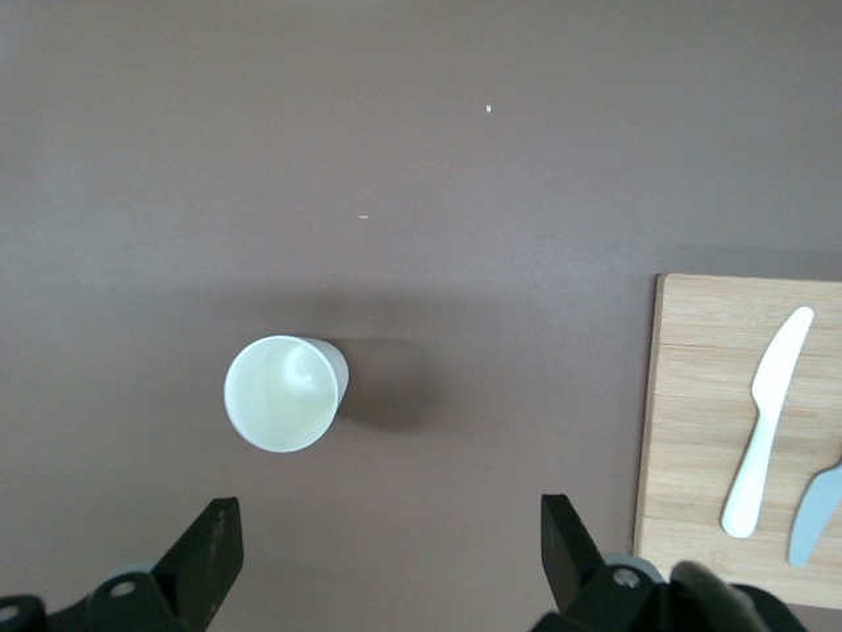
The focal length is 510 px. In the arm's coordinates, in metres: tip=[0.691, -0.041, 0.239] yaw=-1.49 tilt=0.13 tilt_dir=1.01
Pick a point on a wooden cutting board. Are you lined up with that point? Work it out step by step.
Wooden cutting board: at (717, 323)
Where the gripper would land: (440, 382)
Offset right in the picture ≈ 0.203 m
Offset up in the picture ≈ 0.045 m
Picture right, in the arm's axes = (cos(yaw), sin(yaw)) = (cos(-1.49), sin(-1.49)) = (0.081, -0.997)
Picture up, in the arm's axes = (-sin(yaw), cos(yaw)) = (0.997, 0.081)
Move = offset right × picture right + offset up × picture up = 0.203 × (0.081, -0.997) + 0.045 × (0.997, 0.081) = (0.061, -0.199) m
Goal = tip + move = (0.691, -0.041) + (0.061, -0.199) = (0.752, -0.240) m
Distance to move = √(0.061² + (-0.199)²) = 0.208 m
Lined up (within 0.02 m)? 0.208 ≥ 0.02, so no
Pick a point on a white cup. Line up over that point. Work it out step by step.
White cup: at (284, 381)
Where the gripper would land: (440, 382)
Offset right in the picture ≈ -0.118 m
Offset up in the picture ≈ 0.005 m
Picture right, in the arm's axes = (cos(yaw), sin(yaw)) = (cos(-1.49), sin(-1.49)) = (0.081, -0.997)
Picture up, in the arm's axes = (-sin(yaw), cos(yaw)) = (0.997, 0.081)
Move = offset right × picture right + offset up × picture up = -0.118 × (0.081, -0.997) + 0.005 × (0.997, 0.081) = (-0.005, 0.118) m
Goal = tip + move = (0.691, -0.041) + (-0.005, 0.118) = (0.686, 0.077) m
Distance to move = √((-0.005)² + 0.118²) = 0.118 m
Lined up before the move (within 0.02 m)? 0.118 ≥ 0.02, so no
